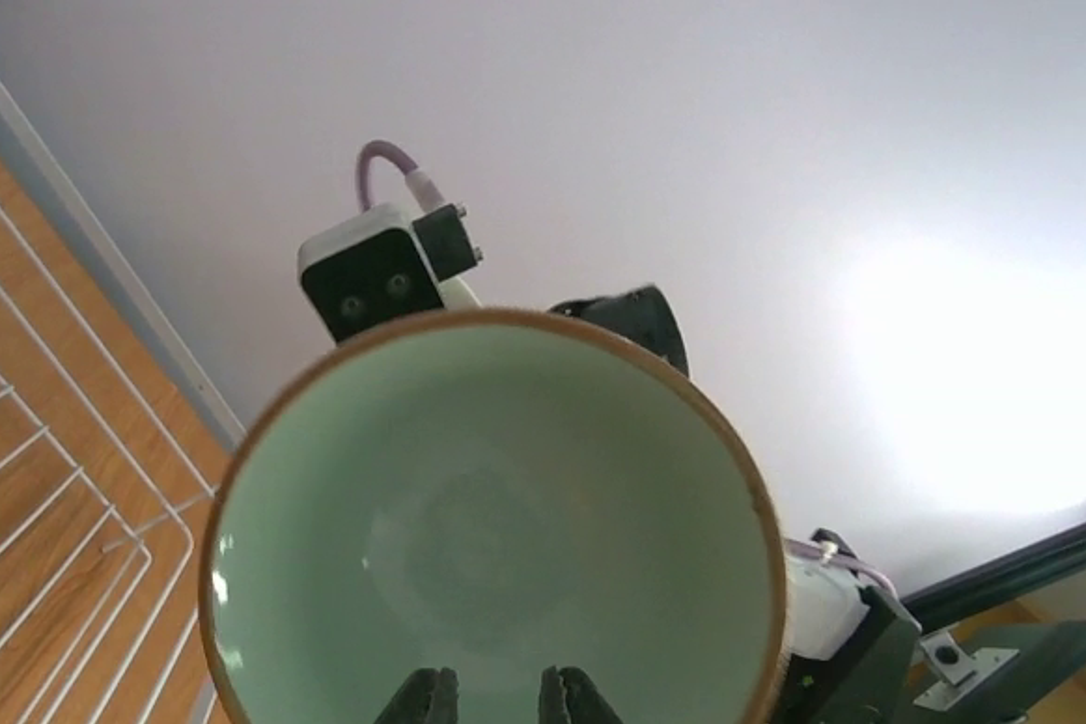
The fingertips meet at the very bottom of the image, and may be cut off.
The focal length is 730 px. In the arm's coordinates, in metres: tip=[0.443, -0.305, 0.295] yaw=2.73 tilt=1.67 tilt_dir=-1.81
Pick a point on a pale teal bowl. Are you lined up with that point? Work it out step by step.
Pale teal bowl: pixel (385, 532)
Going straight down, the gripper lands: below the image
Offset right in the image: about -0.012 m
Offset up in the image: about 0.068 m
Image right, in the arm's axes = (cos(yaw), sin(yaw)) = (cos(2.73), sin(2.73)) = (-0.916, 0.400)
Image up, in the arm's axes = (-sin(yaw), cos(yaw)) = (-0.400, -0.916)
Move = offset right * image right + offset up * image up = -0.012 * (-0.916, 0.400) + 0.068 * (-0.400, -0.916) = (-0.016, -0.067) m
Target = tip + move = (0.443, -0.305) + (-0.016, -0.067) = (0.427, -0.372) m
Distance to move = sqrt((-0.016)^2 + (-0.067)^2) = 0.069 m
Lined up (within 0.02 m)? 0.069 >= 0.02, so no
